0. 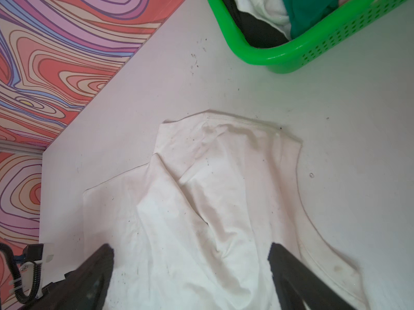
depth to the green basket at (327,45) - 9.2 inches
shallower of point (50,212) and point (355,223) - point (355,223)
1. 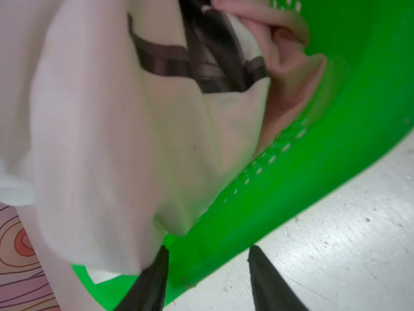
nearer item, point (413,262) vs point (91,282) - point (413,262)
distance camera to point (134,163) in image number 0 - 16.1 inches
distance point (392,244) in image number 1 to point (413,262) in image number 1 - 0.5 inches
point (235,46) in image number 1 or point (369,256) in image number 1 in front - point (235,46) in image number 1
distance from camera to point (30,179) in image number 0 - 26.7 inches
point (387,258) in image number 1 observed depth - 4.9 inches
